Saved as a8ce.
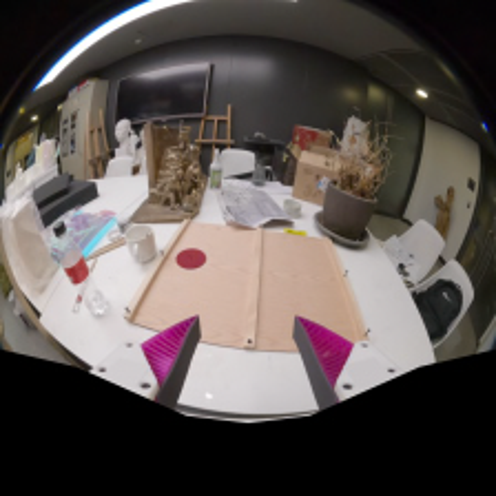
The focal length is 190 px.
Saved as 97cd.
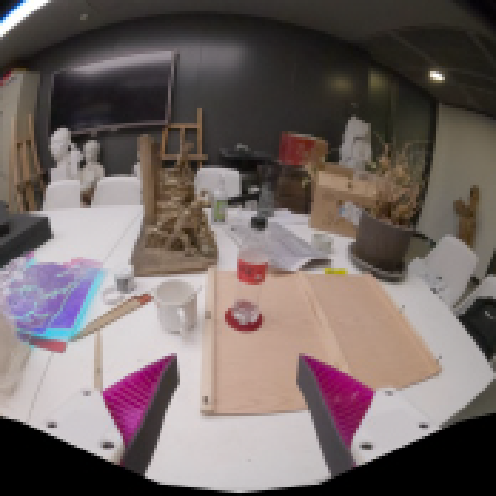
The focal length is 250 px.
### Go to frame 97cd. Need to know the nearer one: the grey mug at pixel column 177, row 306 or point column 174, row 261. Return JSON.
{"value": "grey mug at pixel column 177, row 306"}

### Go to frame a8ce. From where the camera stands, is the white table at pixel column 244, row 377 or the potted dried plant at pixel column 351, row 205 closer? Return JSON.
{"value": "white table"}

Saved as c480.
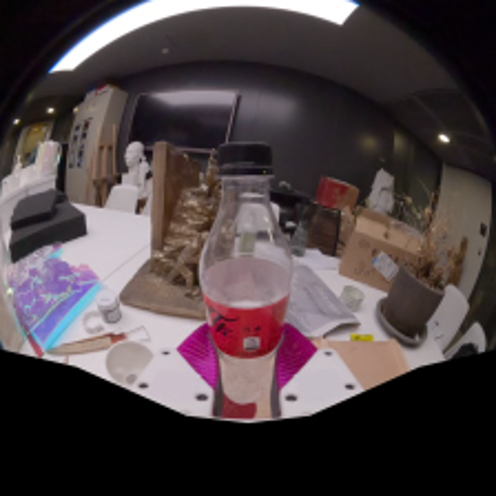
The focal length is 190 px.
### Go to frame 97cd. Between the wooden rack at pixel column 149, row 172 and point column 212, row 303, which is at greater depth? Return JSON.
{"value": "wooden rack at pixel column 149, row 172"}

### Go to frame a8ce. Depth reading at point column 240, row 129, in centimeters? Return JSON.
{"value_cm": 222.0}

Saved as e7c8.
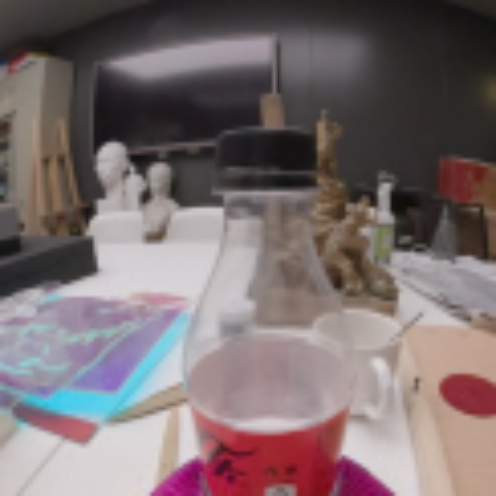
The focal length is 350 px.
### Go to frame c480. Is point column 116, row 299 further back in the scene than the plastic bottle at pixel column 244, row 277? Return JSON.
{"value": true}

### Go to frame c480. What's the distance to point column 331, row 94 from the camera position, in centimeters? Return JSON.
{"value_cm": 174.2}

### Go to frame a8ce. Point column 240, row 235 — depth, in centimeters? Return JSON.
{"value_cm": 67.7}

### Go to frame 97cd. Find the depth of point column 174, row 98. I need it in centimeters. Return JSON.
{"value_cm": 215.5}

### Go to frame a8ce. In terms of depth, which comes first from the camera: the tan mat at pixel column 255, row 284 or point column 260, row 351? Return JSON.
{"value": "point column 260, row 351"}

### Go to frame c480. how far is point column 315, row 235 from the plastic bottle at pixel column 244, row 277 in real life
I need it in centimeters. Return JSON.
{"value_cm": 217.5}

